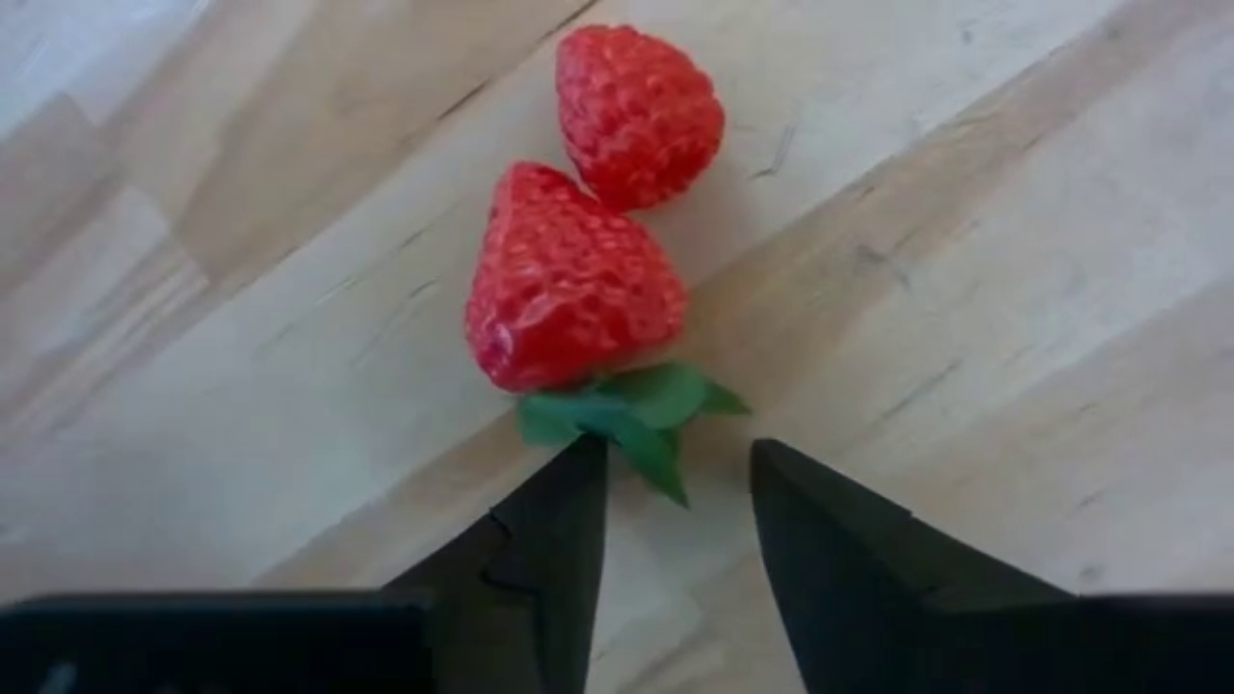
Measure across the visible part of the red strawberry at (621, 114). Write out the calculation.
Actual size ≈ 2.1 cm
Edges: (566, 137), (708, 78)
Apparent size = sqrt((708 - 566)^2 + (137 - 78)^2) = 154 px
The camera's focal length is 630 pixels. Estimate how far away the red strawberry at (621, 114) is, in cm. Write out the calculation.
Depth = focal length * actual size / apparent size = 630 * 2.1 / 154 = 8.6 cm
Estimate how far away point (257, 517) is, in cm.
11.9
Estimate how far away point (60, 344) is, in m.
0.114
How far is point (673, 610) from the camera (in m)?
0.120
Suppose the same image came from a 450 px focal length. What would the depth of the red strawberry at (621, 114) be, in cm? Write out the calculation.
Depth = focal length * actual size / apparent size = 450 * 2.1 / 154 = 6.1 cm
